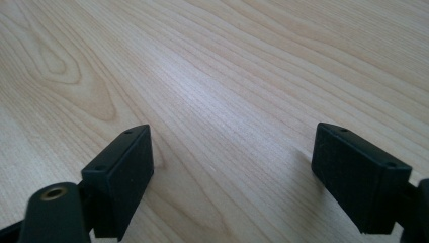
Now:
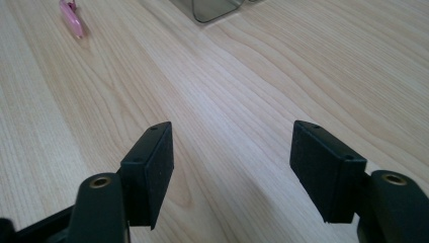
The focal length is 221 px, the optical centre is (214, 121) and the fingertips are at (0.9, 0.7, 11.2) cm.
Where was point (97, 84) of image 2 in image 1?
[11, 28]
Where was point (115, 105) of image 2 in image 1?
[33, 44]
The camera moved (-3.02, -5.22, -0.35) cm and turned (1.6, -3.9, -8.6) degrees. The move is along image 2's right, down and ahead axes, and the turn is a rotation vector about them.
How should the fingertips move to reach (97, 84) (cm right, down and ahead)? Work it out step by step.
In image 1: (11, 28)
Lens distortion: small
With the camera's turn undone = (11, 28) rotated by (-1.6, 3.9, 8.6) degrees = (54, 14)
Parallax in y = 14 - 84 = -70 px
Pixels from centre = 14 - 121 = -107 px
Depth = (focal length * move down - pixels from centre * move ahead) / parallax = (221 * (-5.22) - (-107) * (-0.35)) / (-70) = (-1153.62 - 37.45) / (-70) = -1191.07 / (-70) = 17.0 cm
Right of the camera = (x - centre x) * depth / focal length = (97 - 214) * 17.0 / 221 = -9.0 cm
Down from the camera = (y - centre y) * depth / focal length = (84 - 121) * 17.0 / 221 = -2.8 cm
Offset = (right, down, depth) - fingertips = (-9.0, -2.8, 17.0) - (0.9, 0.7, 11.2) = (-9.9, -3.5, 5.8) cm
Would closing now pinch that exact spot? no
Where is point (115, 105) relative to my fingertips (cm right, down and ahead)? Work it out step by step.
In image 1: (33, 44)
Lens distortion: small
With the camera's turn undone = (33, 44) rotated by (-1.6, 3.9, 8.6) degrees = (70, 31)
Parallax in y = 31 - 105 = -74 px
Pixels from centre = 31 - 121 = -90 px
Depth = (focal length * move down - pixels from centre * move ahead) / parallax = (221 * (-5.22) - (-90) * (-0.35)) / (-74) = (-1153.62 - 31.5) / (-74) = -1185.12 / (-74) = 16.0 cm
Right of the camera = (x - centre x) * depth / focal length = (115 - 214) * 16.0 / 221 = -7.2 cm
Down from the camera = (y - centre y) * depth / focal length = (105 - 121) * 16.0 / 221 = -1.2 cm
Offset = (right, down, depth) - fingertips = (-7.2, -1.2, 16.0) - (0.9, 0.7, 11.2) = (-8.1, -1.9, 4.8) cm
Would closing now pinch that exact spot? no
